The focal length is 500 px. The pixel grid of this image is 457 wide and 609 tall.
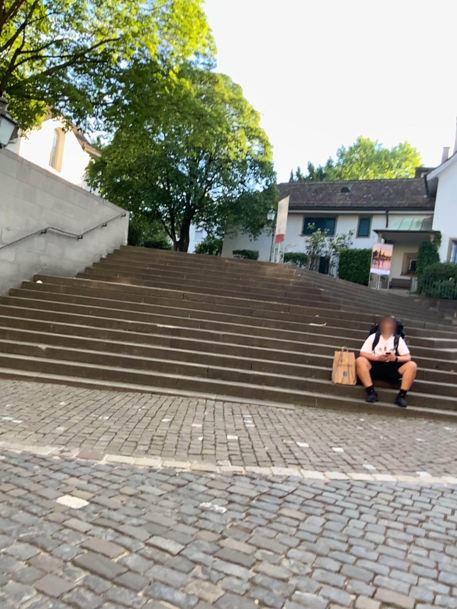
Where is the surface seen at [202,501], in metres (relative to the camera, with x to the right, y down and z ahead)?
(-0.16, 1.29, 3.17)

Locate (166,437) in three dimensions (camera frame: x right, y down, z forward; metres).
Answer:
(-0.54, 1.24, 4.45)

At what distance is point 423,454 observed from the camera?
182 inches

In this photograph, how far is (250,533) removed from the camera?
277 cm

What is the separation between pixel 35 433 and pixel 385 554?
2.90 meters

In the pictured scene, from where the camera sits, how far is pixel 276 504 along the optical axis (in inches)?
127

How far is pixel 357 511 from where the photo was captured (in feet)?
10.6

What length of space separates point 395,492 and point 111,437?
2304mm

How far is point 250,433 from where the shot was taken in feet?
15.9

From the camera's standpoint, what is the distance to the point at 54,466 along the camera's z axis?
351 centimetres

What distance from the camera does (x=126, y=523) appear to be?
2.75 metres

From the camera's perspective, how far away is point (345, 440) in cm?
488

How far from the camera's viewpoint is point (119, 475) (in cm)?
347

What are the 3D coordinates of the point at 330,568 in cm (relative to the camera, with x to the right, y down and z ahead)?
(50, 132, 246)
